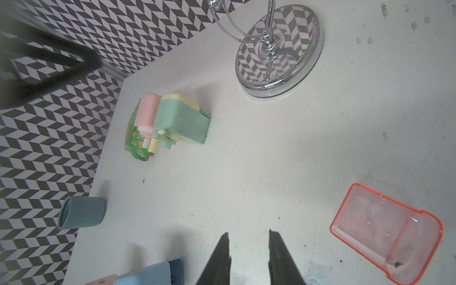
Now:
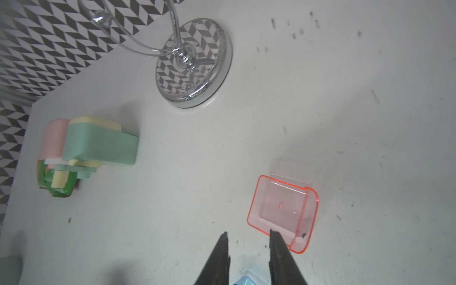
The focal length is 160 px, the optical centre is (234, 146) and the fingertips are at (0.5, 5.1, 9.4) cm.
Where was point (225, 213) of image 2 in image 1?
[294, 212]
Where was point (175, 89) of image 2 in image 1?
[250, 77]
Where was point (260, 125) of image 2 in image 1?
[351, 127]
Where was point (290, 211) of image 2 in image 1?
[380, 231]
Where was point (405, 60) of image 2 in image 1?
out of view
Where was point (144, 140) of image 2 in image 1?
[215, 123]
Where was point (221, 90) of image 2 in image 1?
[304, 83]
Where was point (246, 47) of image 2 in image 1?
[342, 37]
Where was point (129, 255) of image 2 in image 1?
[190, 225]
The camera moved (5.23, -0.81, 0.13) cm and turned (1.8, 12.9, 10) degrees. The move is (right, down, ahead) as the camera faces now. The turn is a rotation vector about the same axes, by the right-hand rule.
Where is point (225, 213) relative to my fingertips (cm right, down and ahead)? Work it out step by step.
Same point in image 1: (294, 212)
Lens distortion: small
Without the rotation = (294, 212) rotated by (-1.8, -12.9, -10) degrees = (266, 206)
Parallax in x = 266 - 225 = 41 px
Pixels from centre = 266 - 234 = 32 px
Depth = (focal length * move right - pixels from centre * move ahead) / parallax = (160 * 5.23 - 32 * 0.13) / 41 = (836.8 - 4.16) / 41 = 832.64 / 41 = 20.3 cm
Right of the camera ~ -1.3 cm
Down from the camera ~ 7.9 cm
From the fingertips = (right, down, depth) - fingertips = (-1.3, 7.9, 20.3) - (0.5, 5.1, 9.4) = (-1.8, 2.8, 10.9) cm
Is that point where the fingertips would close? no
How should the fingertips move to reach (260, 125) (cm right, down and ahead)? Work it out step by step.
Same point in image 1: (351, 127)
Lens distortion: small
Without the rotation = (351, 127) rotated by (-1.8, -12.9, -10) degrees = (299, 119)
Parallax in x = 299 - 260 = 39 px
Pixels from centre = 299 - 234 = 65 px
Depth = (focal length * move right - pixels from centre * move ahead) / parallax = (160 * 5.23 - 65 * 0.13) / 39 = (836.8 - 8.45) / 39 = 828.35 / 39 = 21.2 cm
Right of the camera ~ 3.4 cm
Down from the camera ~ -2.6 cm
From the fingertips = (right, down, depth) - fingertips = (3.4, -2.6, 21.2) - (0.5, 5.1, 9.4) = (2.9, -7.7, 11.8) cm
Is that point where the fingertips would close? no
